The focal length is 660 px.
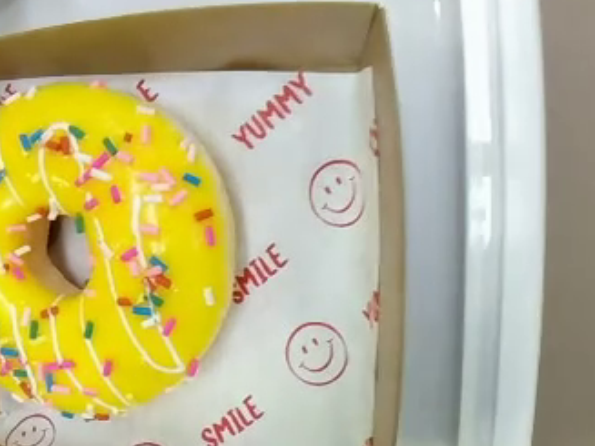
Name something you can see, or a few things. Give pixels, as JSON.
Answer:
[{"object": "yellow donut", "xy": [77, 272]}]

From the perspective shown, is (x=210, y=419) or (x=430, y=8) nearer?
(x=430, y=8)

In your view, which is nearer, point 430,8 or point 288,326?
point 430,8

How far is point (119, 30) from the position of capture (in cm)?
16.2

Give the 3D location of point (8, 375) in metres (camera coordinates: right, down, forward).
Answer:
(-0.080, 0.041, 0.167)

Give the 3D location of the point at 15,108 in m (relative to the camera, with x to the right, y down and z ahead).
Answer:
(-0.074, -0.032, 0.163)

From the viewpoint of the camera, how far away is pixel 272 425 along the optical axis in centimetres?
18.5

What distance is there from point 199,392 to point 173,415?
11mm

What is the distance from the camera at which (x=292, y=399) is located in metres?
0.184

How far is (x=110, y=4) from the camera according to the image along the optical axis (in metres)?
0.185

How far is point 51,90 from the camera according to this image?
16.5 centimetres

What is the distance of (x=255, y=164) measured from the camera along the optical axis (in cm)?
18.2

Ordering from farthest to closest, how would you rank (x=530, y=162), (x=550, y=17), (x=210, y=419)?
(x=210, y=419) > (x=550, y=17) > (x=530, y=162)

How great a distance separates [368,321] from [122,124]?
0.084 meters

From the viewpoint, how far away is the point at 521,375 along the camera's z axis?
0.151 metres

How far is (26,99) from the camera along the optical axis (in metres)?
0.164

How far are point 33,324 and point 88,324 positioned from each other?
0.017m

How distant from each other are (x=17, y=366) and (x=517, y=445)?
13.3 centimetres
